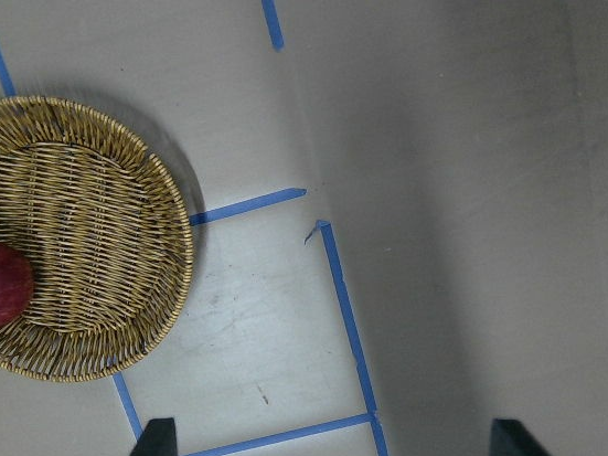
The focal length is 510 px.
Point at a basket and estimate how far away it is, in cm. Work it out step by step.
Pixel: (42, 176)
Edge pixels: (58, 98), (58, 380)
Apparent size = 380 - 98 = 282 px
Actual size ≈ 24.9 cm
Depth = focal length × actual size / apparent size = 510 × 24.9 / 282 = 45.0 cm
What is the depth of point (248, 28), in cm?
42.9
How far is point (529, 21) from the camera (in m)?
0.425
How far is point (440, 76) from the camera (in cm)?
43.5
